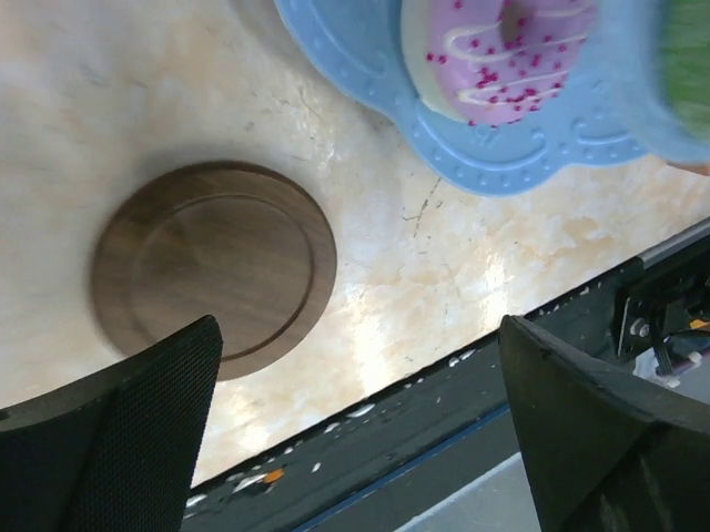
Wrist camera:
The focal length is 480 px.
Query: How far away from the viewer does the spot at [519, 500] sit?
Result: 383 millimetres
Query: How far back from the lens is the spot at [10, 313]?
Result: 155 millimetres
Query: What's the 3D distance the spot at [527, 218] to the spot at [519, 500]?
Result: 258 millimetres
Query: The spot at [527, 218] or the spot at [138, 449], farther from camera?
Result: the spot at [527, 218]
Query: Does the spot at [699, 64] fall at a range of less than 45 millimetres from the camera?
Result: no
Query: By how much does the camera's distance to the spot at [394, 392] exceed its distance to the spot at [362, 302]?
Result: 39 millimetres
